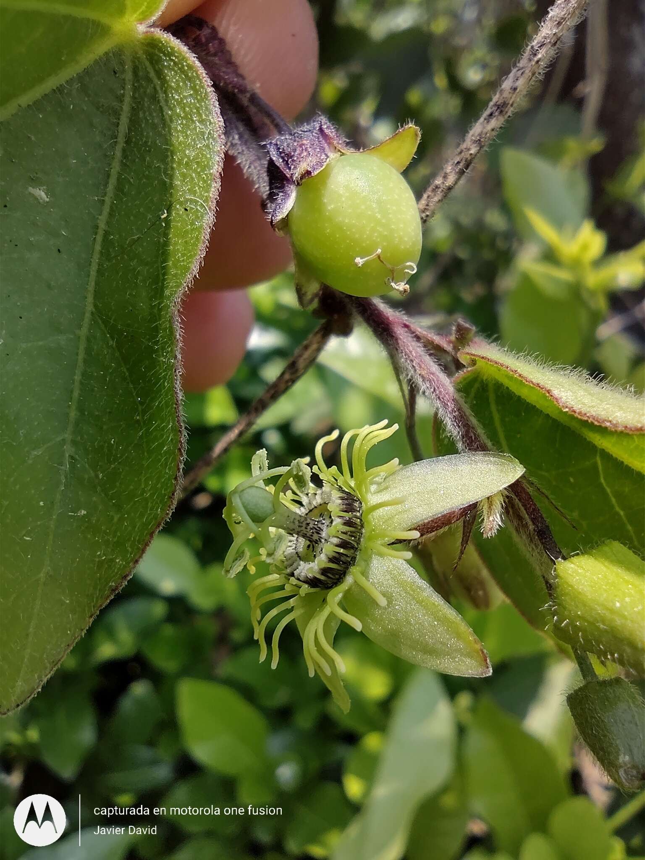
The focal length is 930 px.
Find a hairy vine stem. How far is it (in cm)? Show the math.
Location: (451, 407)
Edge pixels: (371, 298), (557, 559)
Span in pixels = √((557 - 371)² + (559 - 298)²) = 320 px
Actual span ≈ 2.9 cm
Distance from the camera = focal length × actual span / span in pixels = 930 × 2.9 / 320 = 8.4 cm
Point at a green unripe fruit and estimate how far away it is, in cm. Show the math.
Location: (357, 225)
Edge pixels: (331, 162), (383, 292)
Span in pixels = √((383 - 331)² + (292 - 162)²) = 140 px
Actual span ≈ 1.2 cm
Distance from the camera = focal length × actual span / span in pixels = 930 × 1.2 / 140 = 8.0 cm
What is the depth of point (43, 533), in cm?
7.8
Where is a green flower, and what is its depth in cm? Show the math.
Location: (357, 550)
Edge pixels: (226, 558), (497, 517)
Span in pixels = √((497 - 226)² + (558 - 517)²) = 274 px
Actual span ≈ 2.4 cm
Distance from the camera = focal length × actual span / span in pixels = 930 × 2.4 / 274 = 8.1 cm
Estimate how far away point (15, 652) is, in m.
0.077
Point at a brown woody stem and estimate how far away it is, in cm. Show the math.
Location: (262, 402)
Edge pixels: (182, 494), (333, 325)
Span in pixels = √((333 - 182)² + (494 - 325)²) = 227 px
Actual span ≈ 2.5 cm
Distance from the camera = focal length × actual span / span in pixels = 930 × 2.5 / 227 = 10.2 cm
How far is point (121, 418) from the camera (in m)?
0.080
